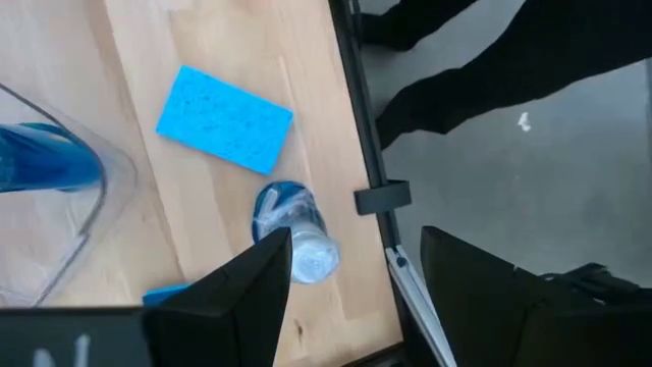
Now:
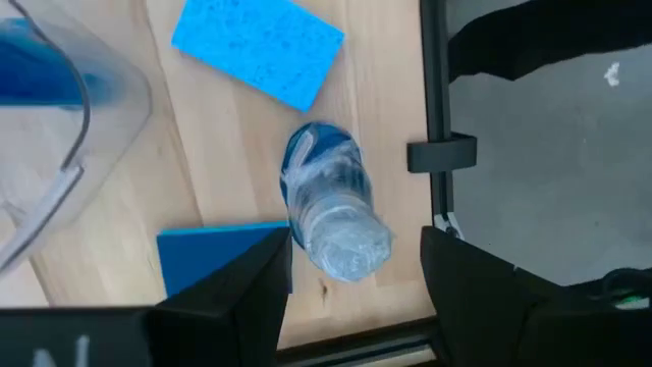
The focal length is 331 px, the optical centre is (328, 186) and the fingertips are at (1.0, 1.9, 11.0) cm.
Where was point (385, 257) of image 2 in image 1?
[337, 262]
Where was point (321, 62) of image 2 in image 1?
[277, 135]
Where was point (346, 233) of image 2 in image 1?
[307, 246]
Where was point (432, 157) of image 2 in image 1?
[375, 200]
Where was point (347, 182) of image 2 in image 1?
[307, 218]
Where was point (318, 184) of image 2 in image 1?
[284, 221]
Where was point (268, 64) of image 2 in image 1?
[235, 141]
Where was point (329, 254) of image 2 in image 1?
[298, 262]
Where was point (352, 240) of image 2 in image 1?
[312, 250]
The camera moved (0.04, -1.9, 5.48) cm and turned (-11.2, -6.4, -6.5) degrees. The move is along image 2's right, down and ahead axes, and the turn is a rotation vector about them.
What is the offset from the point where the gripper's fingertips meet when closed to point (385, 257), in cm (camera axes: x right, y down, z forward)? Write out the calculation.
Match in image 1: (337, 262)
Lens distortion: small
Without the rotation = (337, 262) rotated by (11.2, 6.4, 6.5) degrees = (369, 199)
Disparity in y = 199 − 257 = -58 px
Pixels from centre = 199 − 186 = 13 px
Depth = (focal length × move down − pixels from centre × move ahead) ÷ disparity = (331 × (-1.9) − 13 × 5.48) ÷ (-58) = (-628.9 − 71.24) ÷ (-58) = -700.14 ÷ (-58) = 12.1 cm
Right of the camera = (x − centre x) × depth ÷ focal length = (385 − 328) × 12.1 ÷ 331 = 2.1 cm
Down from the camera = (y − centre y) × depth ÷ focal length = (257 − 186) × 12.1 ÷ 331 = 2.6 cm
From the fingertips = (right, down, depth) − fingertips = (2.1, 2.6, 12.1) − (1.0, 1.9, 11.0) = (1.1, 0.7, 1.1) cm
Would the fingertips close on that exact spot? maybe
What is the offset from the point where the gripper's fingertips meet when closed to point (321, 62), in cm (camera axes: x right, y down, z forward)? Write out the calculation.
Match in image 1: (277, 135)
Lens distortion: small
Without the rotation = (277, 135) rotated by (11.2, 6.4, 6.5) degrees = (323, 63)
Disparity in x = 323 − 321 = 2 px, too small to triangulate
Depth by eye ≈ 23.9 cm
Right of the camera = (x − centre x) × depth ÷ focal length = (321 − 328) × 23.9 ÷ 331 = -0.5 cm
Down from the camera = (y − centre y) × depth ÷ focal length = (62 − 186) × 23.9 ÷ 331 = -9.0 cm
From the fingertips = (right, down, depth) − fingertips = (-0.5, -9.0, 23.9) − (1.0, 1.9, 11.0) = (-1.5, -10.9, 12.9) cm
Would the fingertips close on that exact spot? no
